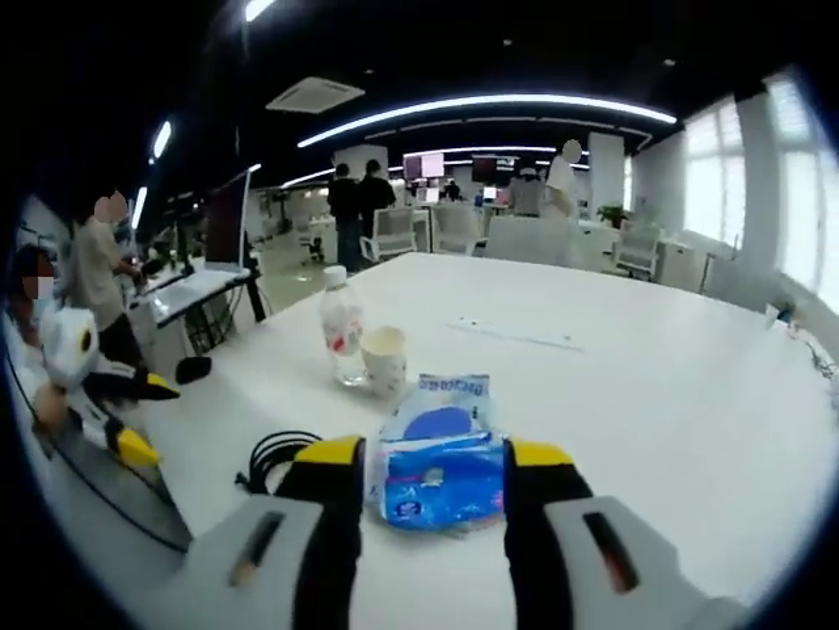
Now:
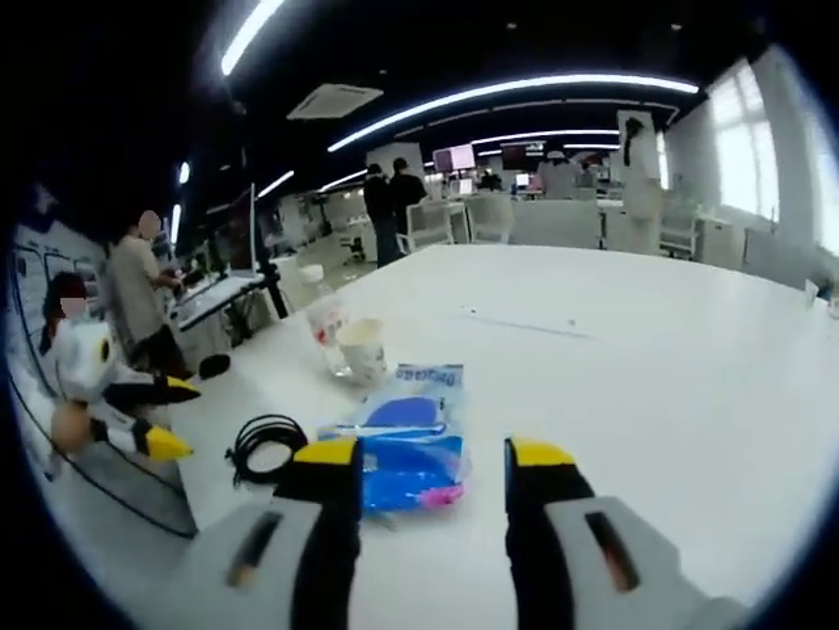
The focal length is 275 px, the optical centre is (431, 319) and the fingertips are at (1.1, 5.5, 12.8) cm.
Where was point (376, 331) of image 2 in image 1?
[401, 341]
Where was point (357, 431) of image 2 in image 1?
[402, 445]
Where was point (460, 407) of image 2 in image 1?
[491, 416]
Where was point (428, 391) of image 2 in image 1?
[458, 401]
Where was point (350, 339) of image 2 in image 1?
[377, 348]
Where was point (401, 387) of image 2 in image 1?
[429, 398]
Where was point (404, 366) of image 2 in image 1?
[426, 377]
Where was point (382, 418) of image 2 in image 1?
[419, 429]
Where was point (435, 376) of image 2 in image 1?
[463, 386]
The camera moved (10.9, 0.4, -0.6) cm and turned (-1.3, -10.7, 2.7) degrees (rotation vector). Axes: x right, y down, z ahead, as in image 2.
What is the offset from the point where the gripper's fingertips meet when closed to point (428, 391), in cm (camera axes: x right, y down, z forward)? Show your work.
Match in image 1: (458, 401)
Lens distortion: small
Without the rotation = (458, 401) rotated by (1.3, 10.7, -2.7) degrees = (515, 395)
Parallax in x = 515 - 428 = 87 px
Pixels from centre = 515 - 431 = 84 px
Depth = (focal length * move right - pixels from centre * move ahead) / parallax = (275 * 10.9 - 84 * (-0.6)) / 87 = (2997.5 - (-50.4)) / 87 = 3047.9 / 87 = 35.0 cm
Right of the camera: about -0.5 cm
Down from the camera: about 9.4 cm
From the fingertips = (right, down, depth) - fingertips = (-0.5, 9.4, 35.0) - (1.1, 5.5, 12.8) = (-1.6, 3.9, 22.2) cm
If I closed now, would that point be between the fingertips? no
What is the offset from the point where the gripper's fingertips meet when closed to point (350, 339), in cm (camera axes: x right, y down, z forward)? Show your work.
Match in image 1: (377, 348)
Lens distortion: small
Without the rotation = (377, 348) rotated by (1.3, 10.7, -2.7) degrees = (430, 342)
Parallax in x = 430 - 350 = 80 px
Pixels from centre = 430 - 431 = -1 px
Depth = (focal length * move right - pixels from centre * move ahead) / parallax = (275 * 10.9 - (-1) * (-0.6)) / 80 = (2997.5 - 0.6) / 80 = 2996.9 / 80 = 37.5 cm
Right of the camera: about -11.4 cm
Down from the camera: about 2.8 cm
From the fingertips = (right, down, depth) - fingertips = (-11.4, 2.8, 37.5) - (1.1, 5.5, 12.8) = (-12.5, -2.7, 24.7) cm
If I closed now, would that point be between the fingertips? no
